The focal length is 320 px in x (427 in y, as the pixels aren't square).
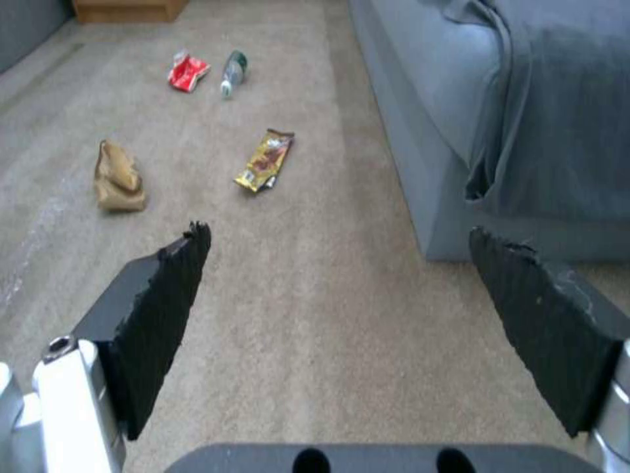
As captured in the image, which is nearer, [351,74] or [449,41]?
[449,41]

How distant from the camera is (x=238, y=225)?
0.635 m

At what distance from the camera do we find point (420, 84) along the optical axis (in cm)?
51.0

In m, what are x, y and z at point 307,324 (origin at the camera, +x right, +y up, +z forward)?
(-0.014, -0.100, 0.503)

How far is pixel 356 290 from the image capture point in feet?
1.786

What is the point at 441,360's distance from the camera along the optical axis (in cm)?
46.8

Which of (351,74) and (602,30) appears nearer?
(602,30)

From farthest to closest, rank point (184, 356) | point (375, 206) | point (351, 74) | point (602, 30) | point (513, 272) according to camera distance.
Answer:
point (351, 74), point (375, 206), point (184, 356), point (602, 30), point (513, 272)

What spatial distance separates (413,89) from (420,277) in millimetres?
261

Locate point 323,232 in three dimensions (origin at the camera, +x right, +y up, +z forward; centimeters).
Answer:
(1.4, 0.9, 62.6)

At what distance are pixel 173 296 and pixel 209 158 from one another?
0.740m

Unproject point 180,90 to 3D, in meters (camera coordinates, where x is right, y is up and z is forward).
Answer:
(-0.428, 0.349, 0.999)

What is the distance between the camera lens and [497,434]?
40.9cm

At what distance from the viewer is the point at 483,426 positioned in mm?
414

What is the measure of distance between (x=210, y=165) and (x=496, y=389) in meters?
0.661

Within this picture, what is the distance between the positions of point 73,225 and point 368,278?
1.926 feet

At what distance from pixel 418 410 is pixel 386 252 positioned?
0.748 feet

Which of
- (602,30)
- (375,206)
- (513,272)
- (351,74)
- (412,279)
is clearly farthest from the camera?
(351,74)

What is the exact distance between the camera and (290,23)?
4.626ft

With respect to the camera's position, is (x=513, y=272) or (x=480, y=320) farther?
(x=480, y=320)

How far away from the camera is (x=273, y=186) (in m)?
0.710

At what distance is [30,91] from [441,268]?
1256mm

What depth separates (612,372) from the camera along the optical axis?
0.073 meters
